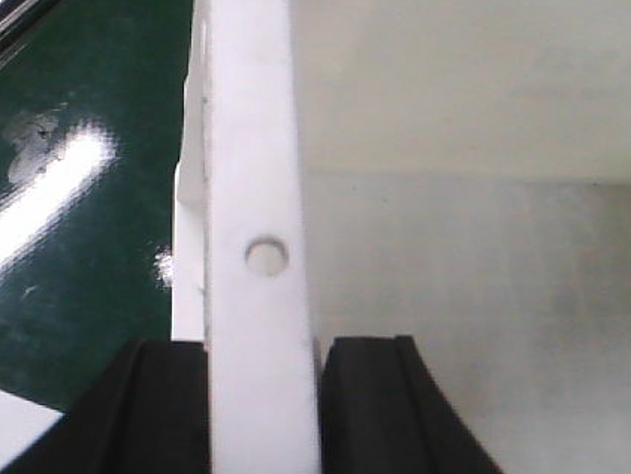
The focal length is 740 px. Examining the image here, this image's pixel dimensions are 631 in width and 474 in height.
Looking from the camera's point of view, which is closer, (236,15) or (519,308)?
(236,15)

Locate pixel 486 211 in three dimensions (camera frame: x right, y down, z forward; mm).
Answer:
(85, -13, 376)

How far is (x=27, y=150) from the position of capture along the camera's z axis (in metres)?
0.442

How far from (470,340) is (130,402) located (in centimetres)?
28.4

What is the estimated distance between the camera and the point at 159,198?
0.422 metres

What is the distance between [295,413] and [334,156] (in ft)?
0.889

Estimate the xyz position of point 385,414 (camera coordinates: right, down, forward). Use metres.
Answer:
(0.008, 0.022, 0.092)

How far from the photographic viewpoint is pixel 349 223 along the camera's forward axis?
14.55 inches

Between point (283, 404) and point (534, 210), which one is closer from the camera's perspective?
point (283, 404)

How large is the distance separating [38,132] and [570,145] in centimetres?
30.4

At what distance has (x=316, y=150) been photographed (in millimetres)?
357

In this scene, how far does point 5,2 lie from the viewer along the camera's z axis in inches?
19.87

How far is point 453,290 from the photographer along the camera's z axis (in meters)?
0.366

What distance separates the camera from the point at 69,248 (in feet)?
1.401

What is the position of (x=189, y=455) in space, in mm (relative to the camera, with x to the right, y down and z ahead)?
(-15, 25, 87)

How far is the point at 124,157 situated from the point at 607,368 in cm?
27.8

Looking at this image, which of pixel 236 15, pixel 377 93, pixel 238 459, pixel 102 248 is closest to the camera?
pixel 238 459

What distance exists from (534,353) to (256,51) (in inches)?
10.87

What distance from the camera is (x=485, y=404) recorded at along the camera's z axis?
35.0 cm

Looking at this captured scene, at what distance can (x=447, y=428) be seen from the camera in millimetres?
90

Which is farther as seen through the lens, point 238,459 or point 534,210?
point 534,210

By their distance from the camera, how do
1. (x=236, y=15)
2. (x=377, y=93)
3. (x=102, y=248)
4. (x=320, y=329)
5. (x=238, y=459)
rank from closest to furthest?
(x=238, y=459) < (x=236, y=15) < (x=377, y=93) < (x=320, y=329) < (x=102, y=248)

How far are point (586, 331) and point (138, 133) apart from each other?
26.8 centimetres
